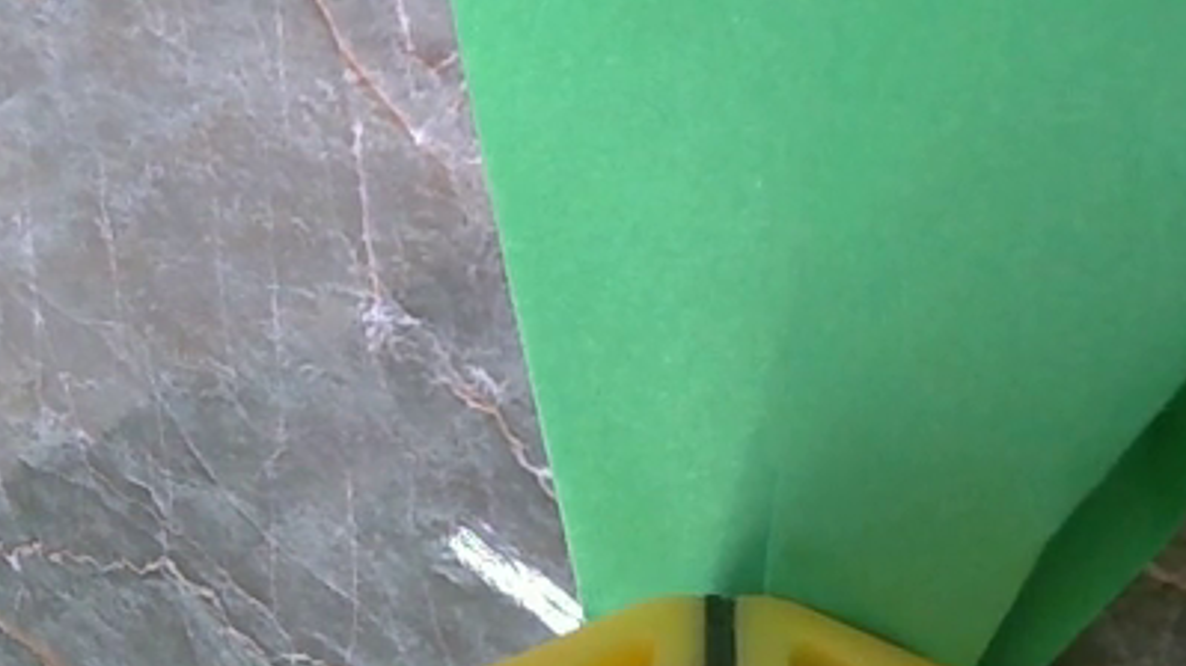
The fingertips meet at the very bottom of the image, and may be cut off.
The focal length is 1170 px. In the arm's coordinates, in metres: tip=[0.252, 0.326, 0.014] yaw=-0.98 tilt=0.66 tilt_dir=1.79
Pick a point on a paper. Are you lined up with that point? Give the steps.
Paper: at (958, 52)
Where the gripper would land if it went straight down: (744, 649)
Gap right in the image ≈ 0.017 m
Gap up in the image ≈ 0.049 m
Image right, in the arm's axes = (cos(yaw), sin(yaw)) = (cos(-0.98), sin(-0.98)) = (0.557, -0.830)
Image up, in the arm's axes = (-sin(yaw), cos(yaw)) = (0.830, 0.557)
Move = gap right * image right + gap up * image up = 0.017 * (0.557, -0.830) + 0.049 * (0.830, 0.557) = (0.050, 0.013) m
New position = tip + move = (0.252, 0.326) + (0.050, 0.013) = (0.302, 0.339) m
Length of the move = sqrt(0.050^2 + 0.013^2) = 0.052 m
Lined up (within 0.02 m)? 0.052 >= 0.02, so no
